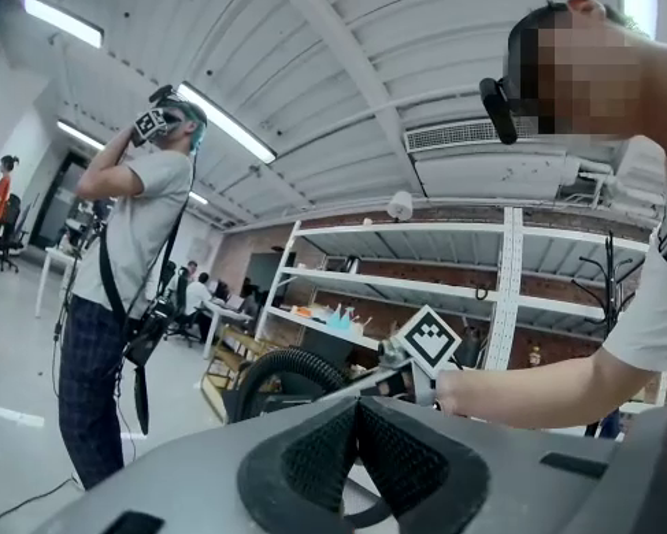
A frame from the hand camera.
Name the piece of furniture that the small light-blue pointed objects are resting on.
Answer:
The white shelving unit
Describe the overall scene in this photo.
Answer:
This is a bright indoor workspace with a white ceiling, long strip lights and white shelves against a brick wall. Two people wearing head-mounted gear are near the camera, one standing on the left and one reaching in from the right. More people sit at desks in the background.
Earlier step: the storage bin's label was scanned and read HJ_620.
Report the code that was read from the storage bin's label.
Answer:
The storage bin's label read HJ_620.
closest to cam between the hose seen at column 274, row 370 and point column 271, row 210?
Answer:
I'd say the hose seen at column 274, row 370.
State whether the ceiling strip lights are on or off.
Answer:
On
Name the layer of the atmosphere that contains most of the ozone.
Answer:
The stratosphere
